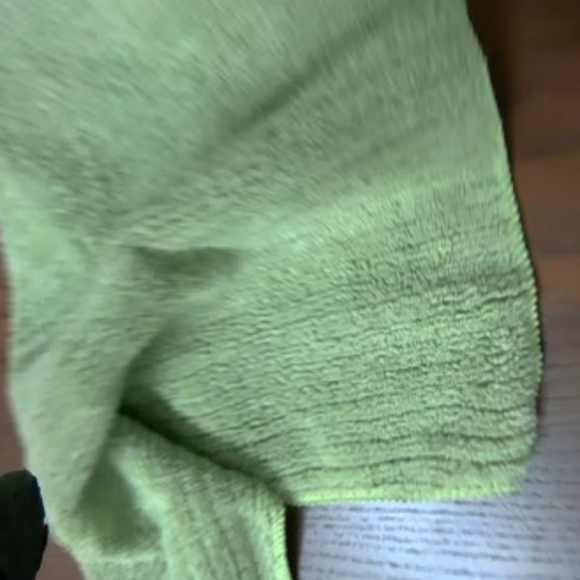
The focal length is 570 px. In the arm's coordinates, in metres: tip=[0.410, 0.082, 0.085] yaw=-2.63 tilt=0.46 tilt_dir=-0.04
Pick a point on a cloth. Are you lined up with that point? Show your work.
Cloth: at (214, 106)
Where the gripper would land: (432, 378)
Offset right in the picture: about -0.075 m
Offset up in the picture: about 0.085 m
Picture right, in the arm's axes = (cos(yaw), sin(yaw)) = (cos(-2.63), sin(-2.63)) = (-0.872, -0.490)
Picture up, in the arm's axes = (-sin(yaw), cos(yaw)) = (0.490, -0.872)
Move = offset right * picture right + offset up * picture up = -0.075 * (-0.872, -0.490) + 0.085 * (0.490, -0.872) = (0.107, -0.037) m
Target = tip + move = (0.410, 0.082) + (0.107, -0.037) = (0.517, 0.045) m
Distance to move = sqrt(0.107^2 + (-0.037)^2) = 0.113 m
Lined up (within 0.02 m)? 0.113 >= 0.02, so no
